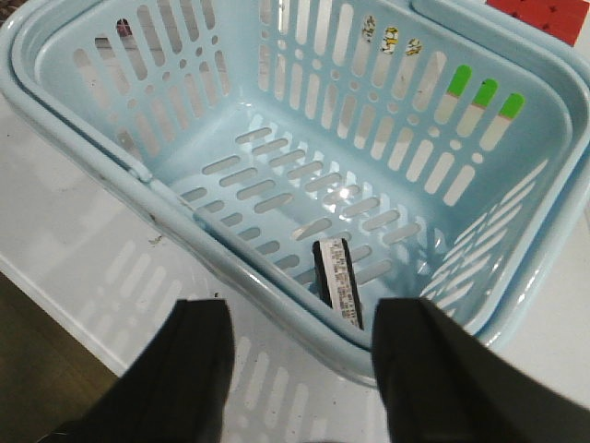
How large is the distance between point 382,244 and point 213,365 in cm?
33.1

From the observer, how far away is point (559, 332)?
0.379 metres

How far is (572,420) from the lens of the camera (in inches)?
2.64

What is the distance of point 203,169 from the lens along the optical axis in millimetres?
433

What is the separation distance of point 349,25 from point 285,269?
203 millimetres

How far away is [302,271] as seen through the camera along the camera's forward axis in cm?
38.8

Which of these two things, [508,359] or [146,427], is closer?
[146,427]

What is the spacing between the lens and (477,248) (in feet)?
0.937

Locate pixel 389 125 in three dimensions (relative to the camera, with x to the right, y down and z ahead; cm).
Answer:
(8.1, -7.1, 38.0)

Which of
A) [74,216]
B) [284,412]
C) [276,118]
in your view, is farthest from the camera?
[276,118]

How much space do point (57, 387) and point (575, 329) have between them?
1158 millimetres

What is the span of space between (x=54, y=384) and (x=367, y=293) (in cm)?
105.7

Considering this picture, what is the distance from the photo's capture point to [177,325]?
100 millimetres

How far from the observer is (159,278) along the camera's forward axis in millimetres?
392

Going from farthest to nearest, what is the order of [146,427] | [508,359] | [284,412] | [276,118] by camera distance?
[276,118], [508,359], [284,412], [146,427]

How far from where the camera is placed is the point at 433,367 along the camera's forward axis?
0.282 ft

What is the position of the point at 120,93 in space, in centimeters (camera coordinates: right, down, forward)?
(-12.9, -8.8, 34.2)

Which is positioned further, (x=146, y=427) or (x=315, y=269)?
(x=315, y=269)

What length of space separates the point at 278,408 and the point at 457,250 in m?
0.181

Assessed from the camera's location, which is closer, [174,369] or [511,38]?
[174,369]

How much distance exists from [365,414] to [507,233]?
0.187m

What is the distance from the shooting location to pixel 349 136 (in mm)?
422

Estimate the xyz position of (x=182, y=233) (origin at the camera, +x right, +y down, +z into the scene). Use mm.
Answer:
(-50, 10, 210)
